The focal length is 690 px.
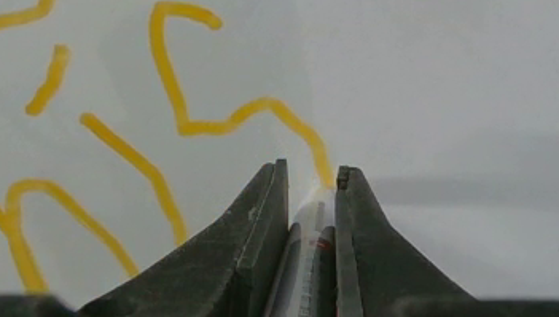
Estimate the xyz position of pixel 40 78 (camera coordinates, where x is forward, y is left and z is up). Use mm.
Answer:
(183, 61, 21)

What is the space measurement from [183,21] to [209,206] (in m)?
0.052

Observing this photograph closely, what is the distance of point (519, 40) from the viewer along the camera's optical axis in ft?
0.608

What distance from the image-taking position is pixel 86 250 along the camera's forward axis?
7.85 inches

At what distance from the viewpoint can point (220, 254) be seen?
9.8cm

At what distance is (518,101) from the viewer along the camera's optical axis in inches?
7.53

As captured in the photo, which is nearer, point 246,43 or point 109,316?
point 109,316

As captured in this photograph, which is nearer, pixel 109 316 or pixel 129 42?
pixel 109 316

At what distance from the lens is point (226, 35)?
0.594 feet

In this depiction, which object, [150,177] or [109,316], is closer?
[109,316]

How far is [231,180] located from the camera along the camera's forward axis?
7.66 inches

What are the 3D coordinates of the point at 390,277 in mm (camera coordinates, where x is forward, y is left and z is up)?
(88, -14, -15)

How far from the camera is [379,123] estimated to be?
191 millimetres

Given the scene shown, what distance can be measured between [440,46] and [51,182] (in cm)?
11.1

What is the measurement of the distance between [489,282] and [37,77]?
14.3cm

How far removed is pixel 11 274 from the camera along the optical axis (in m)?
0.201

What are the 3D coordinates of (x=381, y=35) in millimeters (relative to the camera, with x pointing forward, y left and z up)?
(183, -28, 33)

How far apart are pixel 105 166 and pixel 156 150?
1.4 cm

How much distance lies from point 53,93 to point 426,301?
164 millimetres

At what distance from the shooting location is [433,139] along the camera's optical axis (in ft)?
0.636

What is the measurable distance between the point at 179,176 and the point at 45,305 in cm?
15.6
